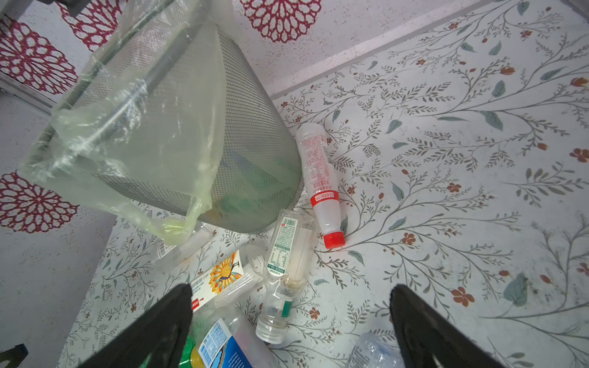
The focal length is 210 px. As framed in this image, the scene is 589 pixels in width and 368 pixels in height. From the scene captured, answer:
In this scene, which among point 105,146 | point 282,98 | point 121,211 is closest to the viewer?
point 105,146

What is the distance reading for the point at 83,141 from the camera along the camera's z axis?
145 mm

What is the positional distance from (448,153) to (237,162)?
0.991 ft

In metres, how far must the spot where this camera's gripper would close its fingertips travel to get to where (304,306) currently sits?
0.24

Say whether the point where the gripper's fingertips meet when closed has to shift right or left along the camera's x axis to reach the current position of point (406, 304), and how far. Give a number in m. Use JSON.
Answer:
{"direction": "right", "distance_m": 0.047}

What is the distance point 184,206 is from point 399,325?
0.25m

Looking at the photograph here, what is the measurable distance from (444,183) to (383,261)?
134 millimetres

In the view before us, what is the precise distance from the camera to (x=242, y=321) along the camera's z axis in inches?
11.64

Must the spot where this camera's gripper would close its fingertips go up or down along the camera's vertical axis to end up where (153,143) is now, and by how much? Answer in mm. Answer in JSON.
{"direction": "up", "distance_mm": 77}

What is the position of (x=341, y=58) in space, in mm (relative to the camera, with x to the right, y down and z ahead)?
(120, -277, 506)

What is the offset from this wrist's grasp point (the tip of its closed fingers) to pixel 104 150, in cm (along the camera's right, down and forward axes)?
(-13.7, -7.0, 5.6)

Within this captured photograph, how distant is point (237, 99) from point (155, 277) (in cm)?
45.2

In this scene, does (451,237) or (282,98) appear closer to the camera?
(451,237)

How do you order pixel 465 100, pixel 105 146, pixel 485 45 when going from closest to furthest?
pixel 105 146 → pixel 465 100 → pixel 485 45

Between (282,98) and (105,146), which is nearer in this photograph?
(105,146)

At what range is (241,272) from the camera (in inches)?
11.66

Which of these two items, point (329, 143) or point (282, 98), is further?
point (282, 98)

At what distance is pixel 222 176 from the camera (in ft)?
0.80

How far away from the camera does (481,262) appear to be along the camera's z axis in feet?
0.78

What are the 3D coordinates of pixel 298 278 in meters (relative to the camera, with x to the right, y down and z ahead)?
(0.009, 0.131, 0.289)

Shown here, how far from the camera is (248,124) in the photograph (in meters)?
0.24

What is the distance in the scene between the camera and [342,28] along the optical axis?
46.8cm

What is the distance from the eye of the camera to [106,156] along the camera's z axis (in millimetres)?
152

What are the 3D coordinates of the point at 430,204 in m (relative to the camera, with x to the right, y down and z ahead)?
(0.191, 0.033, 0.285)

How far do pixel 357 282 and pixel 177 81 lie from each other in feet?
0.98

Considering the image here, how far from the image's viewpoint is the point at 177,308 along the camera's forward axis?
83 mm

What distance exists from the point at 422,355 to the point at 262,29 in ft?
1.84
